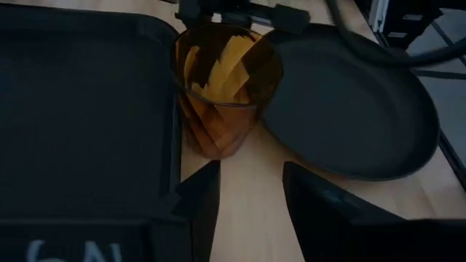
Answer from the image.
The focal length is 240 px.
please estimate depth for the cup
About 23.5 centimeters.
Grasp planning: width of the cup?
About 8.9 centimeters.
